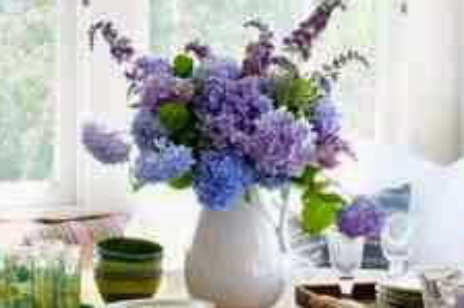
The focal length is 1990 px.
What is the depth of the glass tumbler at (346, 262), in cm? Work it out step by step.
Endpoints: (338, 230), (345, 295)
True size ≈ 12.3 cm
Apparent size = sqrt((345 - 338)^2 + (295 - 230)^2) = 65 px
Depth = focal length * true size / apparent size = 1990 * 12.3 / 65 = 376.6 cm
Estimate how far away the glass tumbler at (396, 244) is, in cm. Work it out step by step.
Endpoints: (397, 212), (396, 275)
True size ≈ 12.0 cm
Apparent size = sqrt((397 - 396)^2 + (275 - 212)^2) = 63 px
Depth = focal length * true size / apparent size = 1990 * 12.0 / 63 = 379.0 cm
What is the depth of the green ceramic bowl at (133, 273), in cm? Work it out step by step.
Endpoints: (94, 269), (163, 269)
True size ≈ 12.7 cm
Apparent size = 163 - 94 = 69 px
Depth = focal length * true size / apparent size = 1990 * 12.7 / 69 = 366.3 cm
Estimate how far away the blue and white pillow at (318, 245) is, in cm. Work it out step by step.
Endpoints: (292, 246), (410, 202)
True size ≈ 31.9 cm
Apparent size = sqrt((410 - 292)^2 + (246 - 202)^2) = 126 px
Depth = focal length * true size / apparent size = 1990 * 31.9 / 126 = 503.8 cm
